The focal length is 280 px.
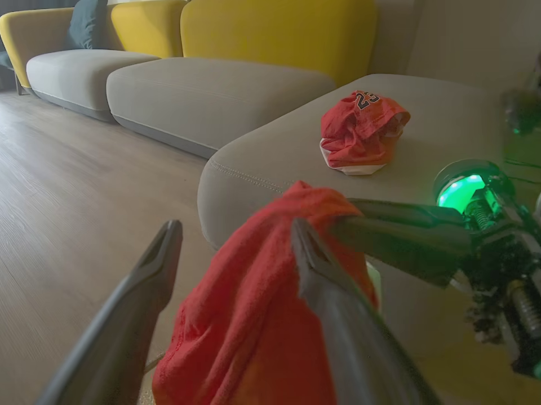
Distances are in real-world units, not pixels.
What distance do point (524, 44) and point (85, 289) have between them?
75.87 inches

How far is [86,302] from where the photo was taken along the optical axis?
673 mm

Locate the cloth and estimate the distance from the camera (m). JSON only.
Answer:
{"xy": [247, 327], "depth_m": 0.118}

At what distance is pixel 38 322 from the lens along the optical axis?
61.9cm

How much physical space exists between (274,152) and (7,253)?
90.8 centimetres

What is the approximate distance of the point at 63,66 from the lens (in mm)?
1565

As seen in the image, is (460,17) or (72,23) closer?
(460,17)

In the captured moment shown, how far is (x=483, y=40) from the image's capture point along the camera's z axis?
1288 millimetres

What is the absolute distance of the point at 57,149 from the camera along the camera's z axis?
135.0 centimetres

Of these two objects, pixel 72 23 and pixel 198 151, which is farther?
pixel 72 23

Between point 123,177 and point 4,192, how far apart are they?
49.5cm

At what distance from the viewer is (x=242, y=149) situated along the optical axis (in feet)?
1.957

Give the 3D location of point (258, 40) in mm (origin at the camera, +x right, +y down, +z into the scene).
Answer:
(-65, -839, 1390)

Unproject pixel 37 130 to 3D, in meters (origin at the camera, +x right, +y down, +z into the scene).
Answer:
(-1.459, -0.450, 1.554)

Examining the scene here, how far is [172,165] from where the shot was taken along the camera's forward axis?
1.253 m

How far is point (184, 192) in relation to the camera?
1.078 meters

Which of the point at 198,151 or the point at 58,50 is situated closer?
the point at 198,151

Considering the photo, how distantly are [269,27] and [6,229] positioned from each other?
1413mm
